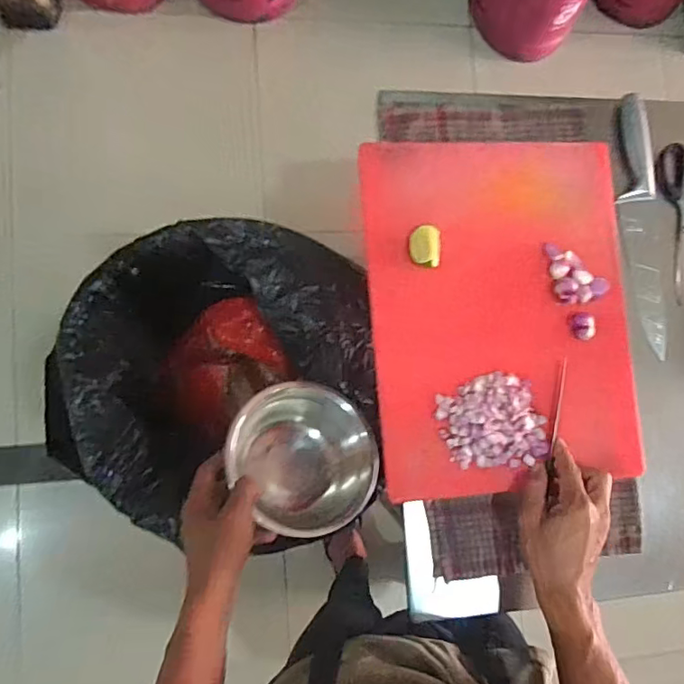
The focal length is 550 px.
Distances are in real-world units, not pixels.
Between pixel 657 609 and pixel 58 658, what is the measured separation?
1709mm

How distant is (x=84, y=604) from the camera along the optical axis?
1526 mm

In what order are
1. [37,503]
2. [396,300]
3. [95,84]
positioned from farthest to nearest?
[95,84] → [37,503] → [396,300]

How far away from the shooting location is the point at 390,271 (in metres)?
0.589

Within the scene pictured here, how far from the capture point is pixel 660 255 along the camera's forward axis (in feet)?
2.025

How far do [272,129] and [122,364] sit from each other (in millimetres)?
925

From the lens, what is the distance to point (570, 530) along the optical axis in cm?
47.4

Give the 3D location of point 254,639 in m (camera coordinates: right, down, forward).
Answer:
(-0.199, 0.714, 1.295)

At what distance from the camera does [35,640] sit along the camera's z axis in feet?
4.742

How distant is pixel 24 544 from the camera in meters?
1.451

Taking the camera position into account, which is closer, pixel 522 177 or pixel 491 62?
pixel 522 177

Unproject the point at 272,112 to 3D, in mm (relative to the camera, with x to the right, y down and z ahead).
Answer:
(-162, -602, 1573)

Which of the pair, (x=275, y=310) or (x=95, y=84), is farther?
(x=95, y=84)

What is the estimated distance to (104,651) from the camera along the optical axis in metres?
1.534

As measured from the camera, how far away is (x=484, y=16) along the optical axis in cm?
161.1

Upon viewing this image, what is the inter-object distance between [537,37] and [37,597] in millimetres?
1950

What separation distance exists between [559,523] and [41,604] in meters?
1.458

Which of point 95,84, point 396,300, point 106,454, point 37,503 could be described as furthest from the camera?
point 95,84

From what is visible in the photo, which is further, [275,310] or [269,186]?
[269,186]

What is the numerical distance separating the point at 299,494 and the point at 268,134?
1.152 meters

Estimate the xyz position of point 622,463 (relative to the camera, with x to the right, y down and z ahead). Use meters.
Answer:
(0.313, 0.135, 0.557)

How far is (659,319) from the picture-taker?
0.603 m

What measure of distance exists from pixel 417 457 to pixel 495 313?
0.593ft
